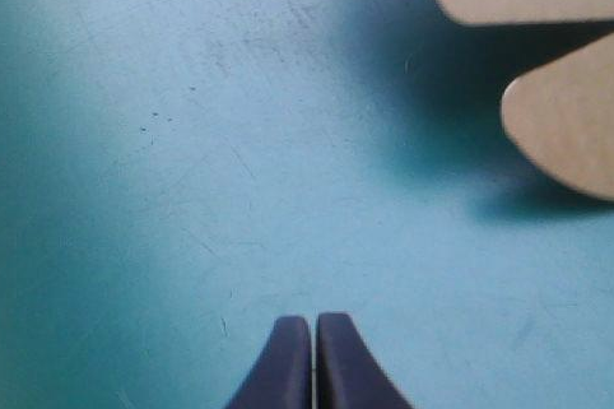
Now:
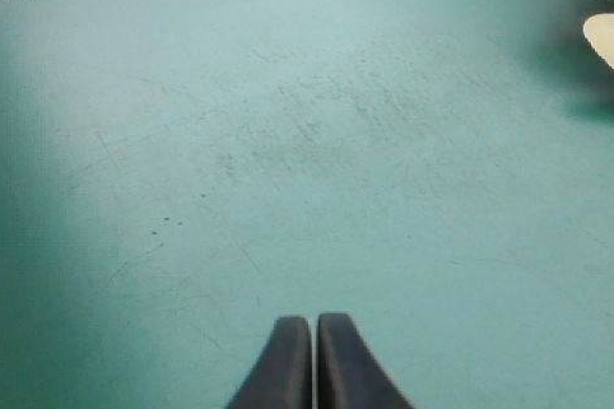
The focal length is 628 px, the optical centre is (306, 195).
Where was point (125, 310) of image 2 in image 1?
[118, 212]
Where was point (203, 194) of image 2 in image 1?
[192, 87]
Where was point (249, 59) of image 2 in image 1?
out of view
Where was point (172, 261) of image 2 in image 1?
[163, 162]
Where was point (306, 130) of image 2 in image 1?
[301, 15]
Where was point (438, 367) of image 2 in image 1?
[425, 279]
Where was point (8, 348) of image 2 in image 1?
[4, 249]
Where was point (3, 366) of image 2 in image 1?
[0, 267]
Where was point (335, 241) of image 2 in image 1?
[329, 144]
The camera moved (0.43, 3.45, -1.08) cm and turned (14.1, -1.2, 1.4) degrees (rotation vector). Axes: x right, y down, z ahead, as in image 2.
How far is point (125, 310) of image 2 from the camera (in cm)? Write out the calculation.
In image 1: (118, 212)
Lens distortion: small
With the camera's turn undone = (118, 212) rotated by (-14.1, 1.2, -1.4) degrees = (128, 375)
Disparity in y = 375 - 310 = 65 px
Pixels from centre = 375 - 195 = 180 px
Depth = (focal length * move down - pixels from centre * move ahead) / disparity = (628 * 3.45 - 180 * (-1.08)) / 65 = (2166.6 - (-194.4)) / 65 = 2361 / 65 = 36.3 cm
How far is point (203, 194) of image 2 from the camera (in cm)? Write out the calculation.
In image 1: (192, 87)
Lens distortion: small
With the camera's turn undone = (192, 87) rotated by (-14.1, 1.2, -1.4) degrees = (206, 245)
Disparity in y = 245 - 194 = 51 px
Pixels from centre = 245 - 195 = 50 px
Depth = (focal length * move down - pixels from centre * move ahead) / disparity = (628 * 3.45 - 50 * (-1.08)) / 51 = (2166.6 - (-54)) / 51 = 2220.6 / 51 = 43.5 cm
